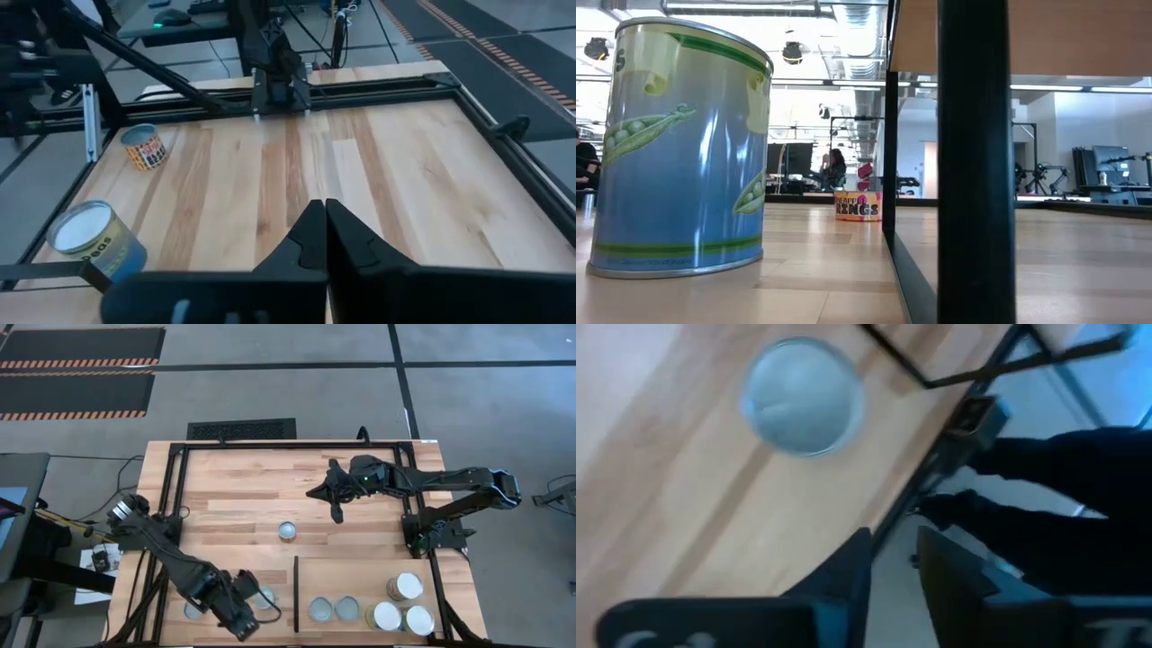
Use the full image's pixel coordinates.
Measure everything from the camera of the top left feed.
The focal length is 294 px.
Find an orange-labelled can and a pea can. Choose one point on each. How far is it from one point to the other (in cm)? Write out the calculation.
Orange-labelled can: pixel (144, 147), depth ≈ 50.7 cm
Pea can: pixel (90, 238), depth ≈ 31.5 cm
Gap in the image plane ≈ 11.7 cm
Depth gap = 50.7 - 31.5 = 19.2 cm
Total distance = √(gap in the image plane² + depth gap²) = √(11.7² + 19.2²) = 22.5 cm
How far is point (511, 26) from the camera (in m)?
3.062
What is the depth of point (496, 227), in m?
0.393
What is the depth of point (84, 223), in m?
0.333
